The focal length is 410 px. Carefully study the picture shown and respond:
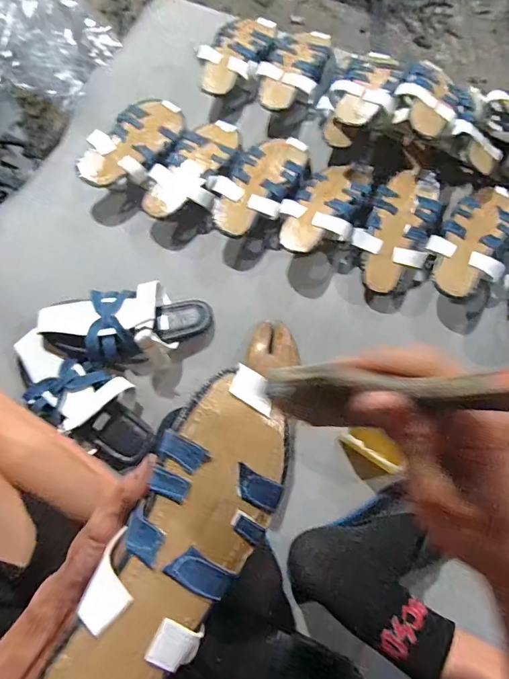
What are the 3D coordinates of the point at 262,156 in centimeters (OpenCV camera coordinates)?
(1.4, -31.0, 69.0)

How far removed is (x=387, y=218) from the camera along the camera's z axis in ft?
2.139

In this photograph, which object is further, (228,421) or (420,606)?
(420,606)

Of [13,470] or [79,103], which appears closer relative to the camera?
[13,470]

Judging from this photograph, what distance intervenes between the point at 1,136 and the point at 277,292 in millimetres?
575

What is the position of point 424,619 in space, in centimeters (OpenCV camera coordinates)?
(18.1, 29.7, 43.0)

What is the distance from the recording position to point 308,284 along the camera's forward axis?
665 millimetres

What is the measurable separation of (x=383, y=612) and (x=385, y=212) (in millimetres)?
549

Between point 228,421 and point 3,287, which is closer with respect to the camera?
point 228,421

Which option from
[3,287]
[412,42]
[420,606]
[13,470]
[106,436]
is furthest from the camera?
[412,42]

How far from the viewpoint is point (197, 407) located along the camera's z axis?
29.9 centimetres

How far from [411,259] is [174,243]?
1.272ft

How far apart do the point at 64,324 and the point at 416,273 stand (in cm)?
54.8

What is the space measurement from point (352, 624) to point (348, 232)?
0.531 meters

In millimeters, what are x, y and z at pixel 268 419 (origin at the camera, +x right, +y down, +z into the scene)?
(11, 62, 317)

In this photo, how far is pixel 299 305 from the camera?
0.666 metres

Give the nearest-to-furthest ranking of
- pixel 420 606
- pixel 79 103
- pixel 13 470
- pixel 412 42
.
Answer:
pixel 13 470 < pixel 420 606 < pixel 79 103 < pixel 412 42

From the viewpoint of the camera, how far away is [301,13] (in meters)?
0.835

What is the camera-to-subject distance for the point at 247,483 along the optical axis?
11.57 inches

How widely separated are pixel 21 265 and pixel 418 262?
2.086 feet

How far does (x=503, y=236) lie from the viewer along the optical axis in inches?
25.07

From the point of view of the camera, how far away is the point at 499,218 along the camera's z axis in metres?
0.649

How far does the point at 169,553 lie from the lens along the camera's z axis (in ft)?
0.851
